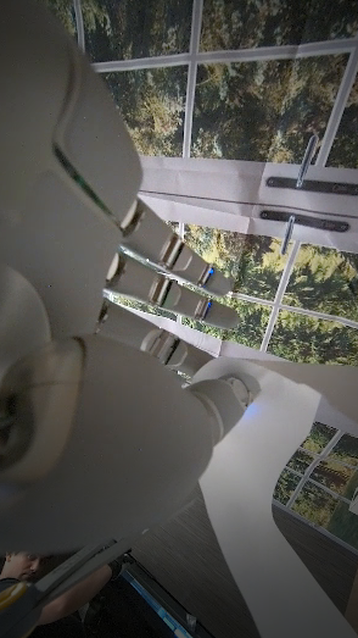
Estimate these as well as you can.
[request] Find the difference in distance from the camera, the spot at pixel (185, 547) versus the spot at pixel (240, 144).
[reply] about 36.9 in
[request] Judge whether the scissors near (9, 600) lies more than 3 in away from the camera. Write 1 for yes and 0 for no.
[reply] 1
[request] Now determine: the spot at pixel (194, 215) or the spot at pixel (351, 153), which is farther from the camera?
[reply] the spot at pixel (194, 215)
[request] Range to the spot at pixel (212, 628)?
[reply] about 45.8 in
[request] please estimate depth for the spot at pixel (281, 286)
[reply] about 19.9 in
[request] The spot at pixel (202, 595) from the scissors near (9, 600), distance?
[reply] about 69.2 in
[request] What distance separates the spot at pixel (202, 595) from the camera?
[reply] about 49.1 in
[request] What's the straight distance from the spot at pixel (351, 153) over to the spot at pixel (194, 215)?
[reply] about 8.9 in
